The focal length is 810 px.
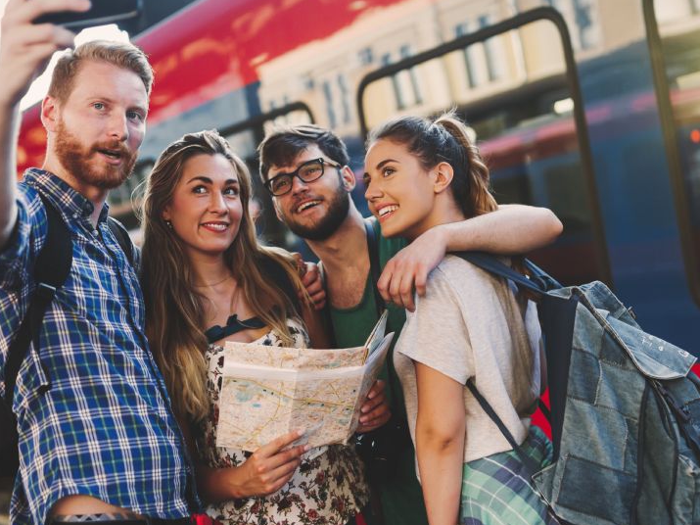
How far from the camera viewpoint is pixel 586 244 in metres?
2.97

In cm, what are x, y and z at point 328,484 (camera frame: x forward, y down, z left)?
(194, 52, 5)

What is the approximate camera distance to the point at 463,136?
1.93 metres

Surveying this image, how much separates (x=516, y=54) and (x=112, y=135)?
1.82m

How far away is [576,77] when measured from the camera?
286cm

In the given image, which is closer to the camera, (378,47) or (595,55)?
(595,55)

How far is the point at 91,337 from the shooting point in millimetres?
1620

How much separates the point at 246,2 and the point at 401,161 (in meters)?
2.73

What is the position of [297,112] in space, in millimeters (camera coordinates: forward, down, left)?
(3962, -730, 254)

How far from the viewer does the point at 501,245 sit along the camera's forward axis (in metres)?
1.75

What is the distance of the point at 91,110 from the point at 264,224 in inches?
105

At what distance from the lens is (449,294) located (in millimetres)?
1654

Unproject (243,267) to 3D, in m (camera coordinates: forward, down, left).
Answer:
(2.06, 0.01, 0.26)

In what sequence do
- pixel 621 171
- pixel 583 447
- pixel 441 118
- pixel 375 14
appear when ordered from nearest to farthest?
pixel 583 447, pixel 441 118, pixel 621 171, pixel 375 14

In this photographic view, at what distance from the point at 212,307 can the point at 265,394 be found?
0.41 meters

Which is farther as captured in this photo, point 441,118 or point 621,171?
point 621,171

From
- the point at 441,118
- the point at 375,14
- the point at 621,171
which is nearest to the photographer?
the point at 441,118

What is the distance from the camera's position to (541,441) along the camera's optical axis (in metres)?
1.73

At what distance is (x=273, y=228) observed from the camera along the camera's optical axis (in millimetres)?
4257

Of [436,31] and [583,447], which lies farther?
[436,31]

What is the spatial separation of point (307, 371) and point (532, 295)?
50cm

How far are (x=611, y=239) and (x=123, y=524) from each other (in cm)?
194

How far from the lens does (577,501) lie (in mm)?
1508
